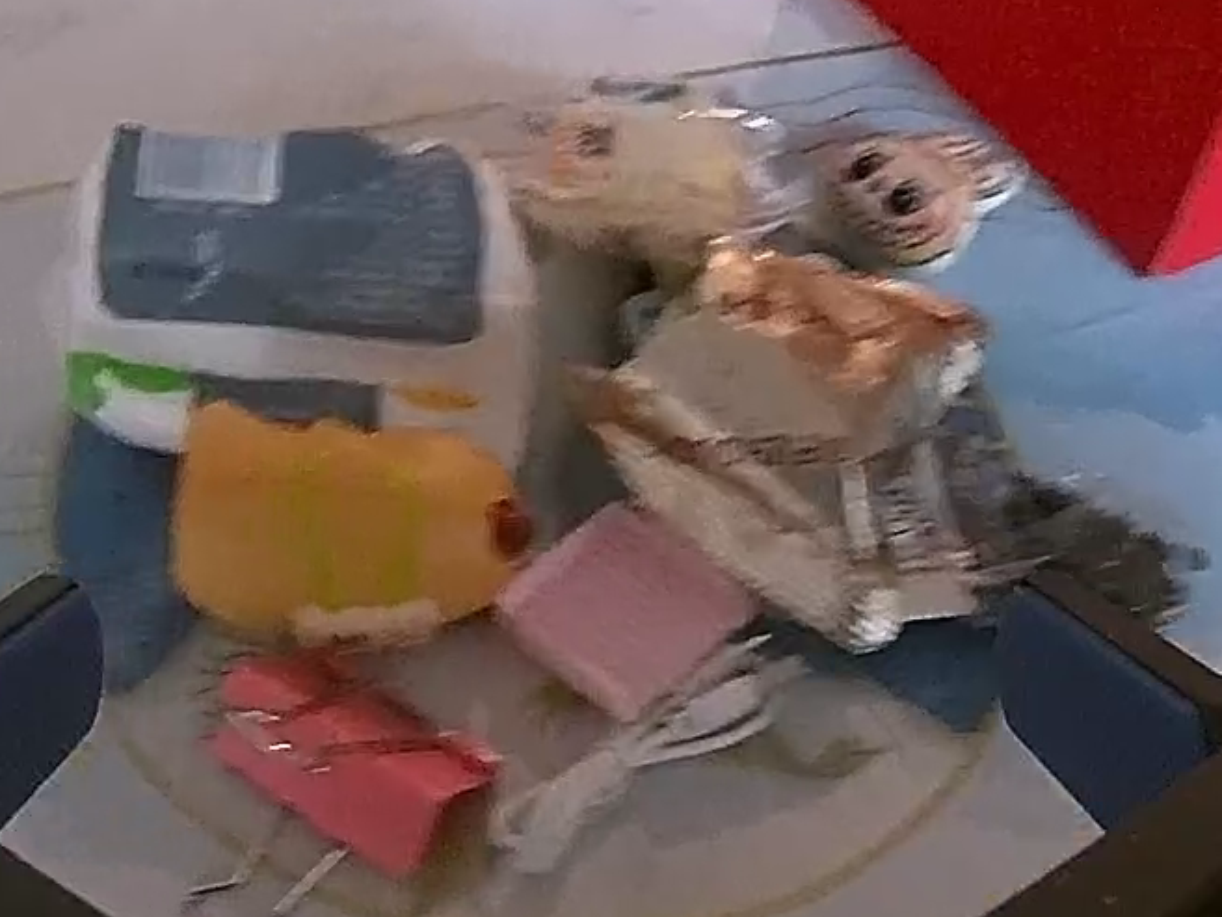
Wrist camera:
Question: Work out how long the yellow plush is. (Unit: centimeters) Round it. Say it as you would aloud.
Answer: seven centimetres

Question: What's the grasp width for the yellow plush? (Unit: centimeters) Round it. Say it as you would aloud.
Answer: five centimetres

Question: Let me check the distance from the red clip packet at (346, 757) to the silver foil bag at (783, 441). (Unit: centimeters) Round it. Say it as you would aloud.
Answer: twelve centimetres

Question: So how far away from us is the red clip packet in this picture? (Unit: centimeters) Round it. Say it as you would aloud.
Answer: twenty-six centimetres

